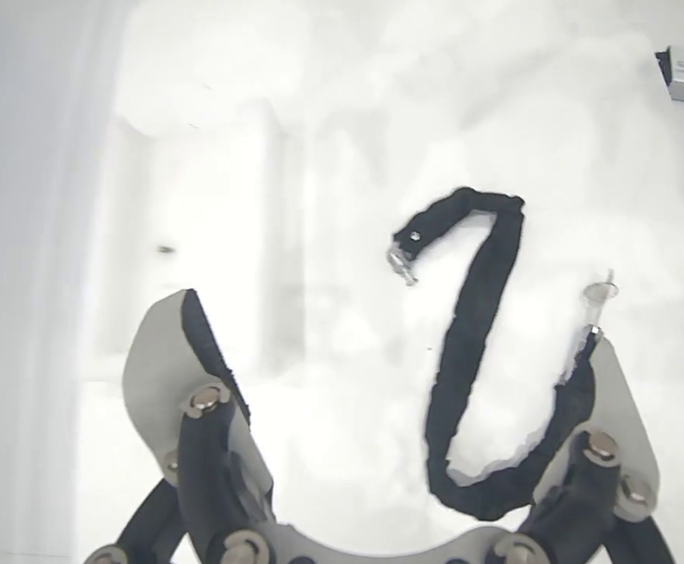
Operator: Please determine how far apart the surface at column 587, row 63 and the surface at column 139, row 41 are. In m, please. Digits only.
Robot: 0.517
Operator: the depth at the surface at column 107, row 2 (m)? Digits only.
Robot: 1.551
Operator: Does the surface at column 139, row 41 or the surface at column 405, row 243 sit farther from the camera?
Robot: surface at column 139, row 41
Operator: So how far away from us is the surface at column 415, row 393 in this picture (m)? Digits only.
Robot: 0.302
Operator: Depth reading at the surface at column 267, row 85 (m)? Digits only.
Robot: 0.430
